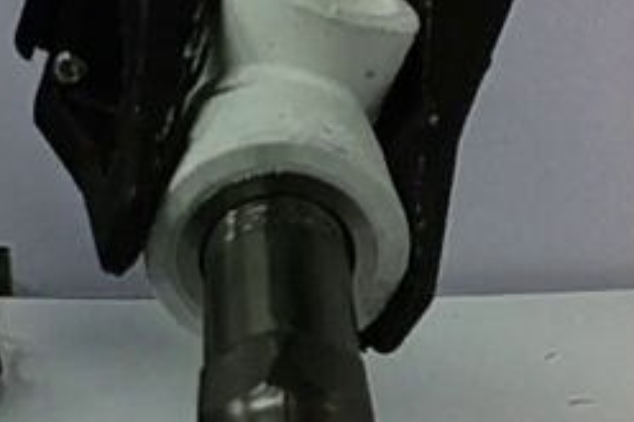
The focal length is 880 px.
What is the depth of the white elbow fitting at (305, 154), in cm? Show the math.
Physical span: about 2.9 cm
Edge pixels: (192, 123), (389, 178)
Span in the image = sqrt((389 - 192)^2 + (178 - 123)^2) = 205 px
Distance from the camera = focal length * physical span / span in the image = 880 * 2.9 / 205 = 12.4 cm
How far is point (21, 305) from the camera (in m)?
0.775
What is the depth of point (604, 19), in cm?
75.5
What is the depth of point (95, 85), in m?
0.170
